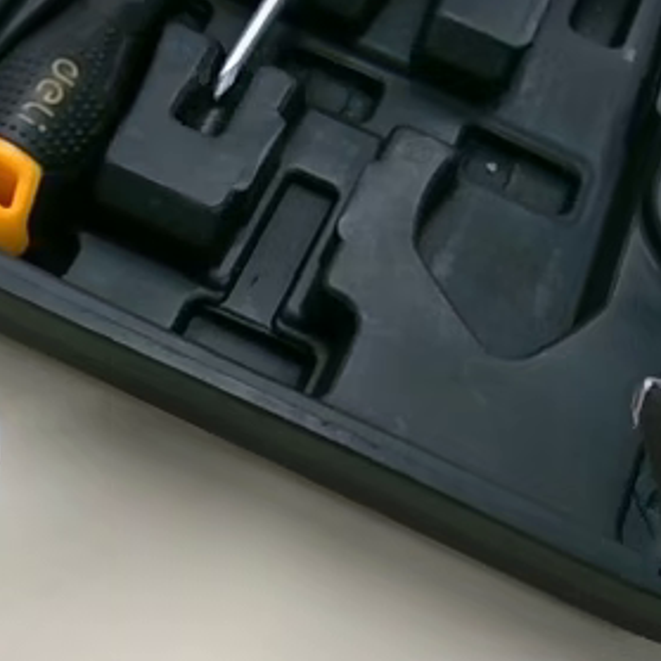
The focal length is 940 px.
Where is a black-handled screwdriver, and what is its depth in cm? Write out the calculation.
Position in the image: (50, 107)
Edge pixels: (31, 37), (132, 91)
Span in pixels = sqrt((132 - 31)**2 + (91 - 37)**2) = 115 px
Actual span ~ 2.1 cm
Distance = focal length * actual span / span in pixels = 940 * 2.1 / 115 = 17.2 cm
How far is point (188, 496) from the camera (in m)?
0.179
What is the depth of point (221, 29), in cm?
20.8
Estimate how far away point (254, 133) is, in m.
0.186
